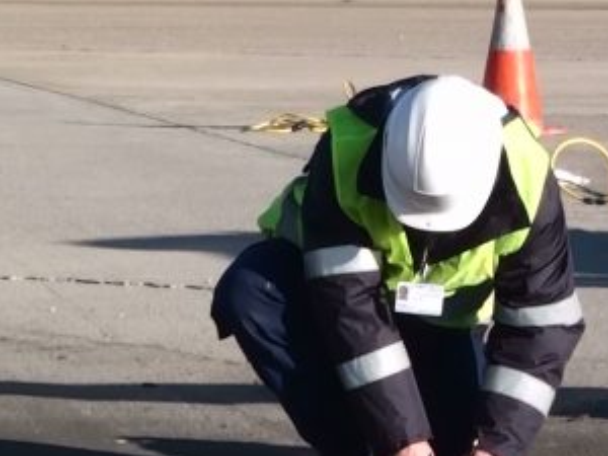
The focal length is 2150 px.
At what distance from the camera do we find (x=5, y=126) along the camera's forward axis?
14.9 meters

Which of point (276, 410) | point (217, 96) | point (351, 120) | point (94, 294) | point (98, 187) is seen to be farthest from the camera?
point (217, 96)

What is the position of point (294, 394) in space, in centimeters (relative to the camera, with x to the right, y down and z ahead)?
(-2, 44, 562)

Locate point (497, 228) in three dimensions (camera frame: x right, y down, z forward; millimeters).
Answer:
(468, 0, 5196)

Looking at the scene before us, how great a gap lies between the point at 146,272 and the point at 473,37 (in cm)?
1576

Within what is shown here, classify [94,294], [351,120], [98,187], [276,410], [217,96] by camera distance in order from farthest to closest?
[217,96], [98,187], [94,294], [276,410], [351,120]

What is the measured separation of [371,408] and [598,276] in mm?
4186

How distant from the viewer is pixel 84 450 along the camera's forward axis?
254 inches

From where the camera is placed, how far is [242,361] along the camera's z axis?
7.73 metres

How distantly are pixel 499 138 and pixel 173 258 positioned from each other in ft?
15.4

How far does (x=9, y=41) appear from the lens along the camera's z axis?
24.2m

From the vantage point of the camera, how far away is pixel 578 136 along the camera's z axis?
14614mm

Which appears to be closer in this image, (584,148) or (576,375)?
(576,375)

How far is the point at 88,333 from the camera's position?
8.16 metres

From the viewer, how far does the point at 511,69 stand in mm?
12162

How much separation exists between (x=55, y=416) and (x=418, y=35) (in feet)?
60.2

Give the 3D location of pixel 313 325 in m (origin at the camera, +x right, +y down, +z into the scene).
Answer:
(0.02, 0.25, 5.56)

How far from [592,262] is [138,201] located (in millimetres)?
2723

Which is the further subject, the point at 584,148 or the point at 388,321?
the point at 584,148

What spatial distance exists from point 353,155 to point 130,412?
81.6 inches

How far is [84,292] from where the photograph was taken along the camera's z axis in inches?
351

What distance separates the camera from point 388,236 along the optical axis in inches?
207

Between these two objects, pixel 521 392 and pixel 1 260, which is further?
pixel 1 260
